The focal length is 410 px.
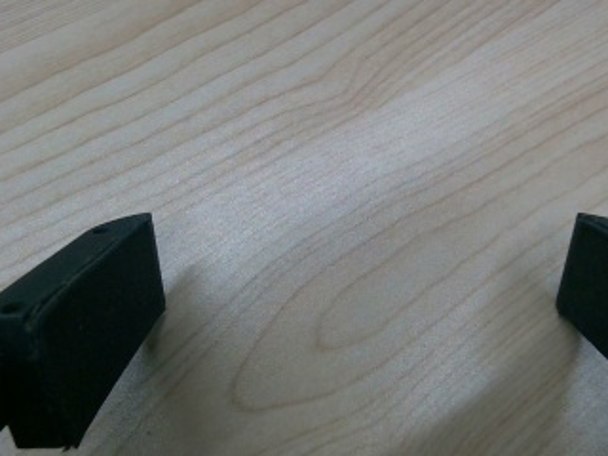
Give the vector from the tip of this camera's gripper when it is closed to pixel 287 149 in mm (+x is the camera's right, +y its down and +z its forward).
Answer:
(-20, -24, 3)

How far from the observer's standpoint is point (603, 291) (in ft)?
0.236

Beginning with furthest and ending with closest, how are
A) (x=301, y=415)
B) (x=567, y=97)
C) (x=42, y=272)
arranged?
1. (x=567, y=97)
2. (x=301, y=415)
3. (x=42, y=272)

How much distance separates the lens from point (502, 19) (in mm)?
130

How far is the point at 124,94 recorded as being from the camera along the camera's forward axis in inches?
4.87

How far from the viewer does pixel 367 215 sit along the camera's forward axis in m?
0.105

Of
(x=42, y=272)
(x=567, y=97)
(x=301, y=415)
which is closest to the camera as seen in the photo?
(x=42, y=272)

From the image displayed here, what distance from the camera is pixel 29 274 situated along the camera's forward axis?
6.2 cm

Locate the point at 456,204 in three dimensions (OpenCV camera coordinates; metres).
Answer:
(0.040, -0.006, 0.105)

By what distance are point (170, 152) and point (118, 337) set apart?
0.192 ft

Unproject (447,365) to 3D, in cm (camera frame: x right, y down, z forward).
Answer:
(3.2, 3.1, 9.0)

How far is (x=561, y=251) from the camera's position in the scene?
0.324 feet

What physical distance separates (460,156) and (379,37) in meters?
0.049

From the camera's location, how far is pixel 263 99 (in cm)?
12.1

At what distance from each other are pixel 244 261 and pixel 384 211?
0.123ft

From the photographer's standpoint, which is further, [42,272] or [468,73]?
[468,73]

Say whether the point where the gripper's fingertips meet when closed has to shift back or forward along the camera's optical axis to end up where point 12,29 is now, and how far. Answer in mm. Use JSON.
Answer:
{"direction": "forward", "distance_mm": 26}

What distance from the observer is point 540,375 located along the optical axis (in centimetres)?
8.8

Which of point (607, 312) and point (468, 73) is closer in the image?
point (607, 312)

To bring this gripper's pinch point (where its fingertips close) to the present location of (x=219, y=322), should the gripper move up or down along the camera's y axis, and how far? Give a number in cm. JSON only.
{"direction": "down", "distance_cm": 2.0}

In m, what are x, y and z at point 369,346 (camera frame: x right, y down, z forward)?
(0.015, 0.027, 0.093)

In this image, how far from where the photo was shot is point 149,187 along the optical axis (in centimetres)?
11.1

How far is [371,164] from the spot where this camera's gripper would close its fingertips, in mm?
19

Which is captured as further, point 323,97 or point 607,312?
point 323,97

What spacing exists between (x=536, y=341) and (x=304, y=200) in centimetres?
6.4

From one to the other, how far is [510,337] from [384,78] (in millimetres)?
80

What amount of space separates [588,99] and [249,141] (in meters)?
0.100
